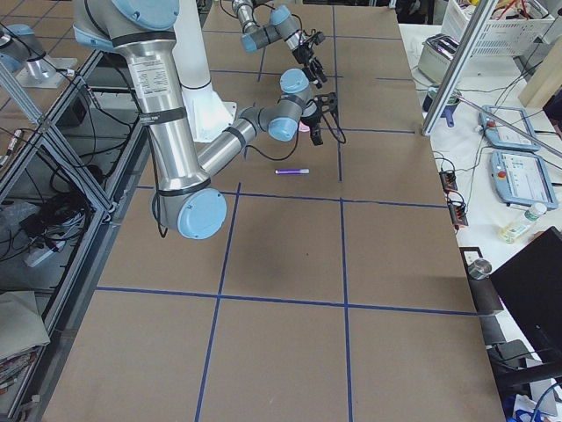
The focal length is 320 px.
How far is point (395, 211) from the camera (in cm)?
121.3
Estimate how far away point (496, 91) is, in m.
1.80
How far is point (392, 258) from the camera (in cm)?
110.0
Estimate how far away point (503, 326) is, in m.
1.06
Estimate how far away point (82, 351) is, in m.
0.93
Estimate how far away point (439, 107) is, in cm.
130.0
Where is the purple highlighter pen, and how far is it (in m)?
(298, 171), 1.314 m
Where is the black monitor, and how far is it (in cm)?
(529, 280), 84.9 cm
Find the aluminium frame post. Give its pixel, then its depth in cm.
(464, 60), 113.3 cm
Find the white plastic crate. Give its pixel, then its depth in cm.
(511, 27), 184.3 cm
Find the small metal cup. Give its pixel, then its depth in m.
(480, 269), 1.095 m
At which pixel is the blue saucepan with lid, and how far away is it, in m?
(455, 98), 1.629 m
